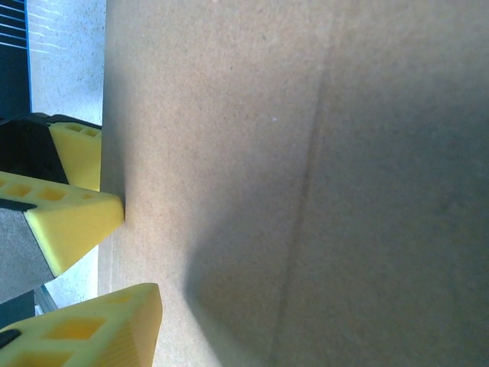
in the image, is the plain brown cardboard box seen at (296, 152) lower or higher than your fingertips The plain brown cardboard box seen at (296, 152) is higher in the image.
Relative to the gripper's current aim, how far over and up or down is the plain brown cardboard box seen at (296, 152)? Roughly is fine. For the TCP to aim directly at the plain brown cardboard box, the required in-plane correction is 0.01 m to the right and 0.05 m up.
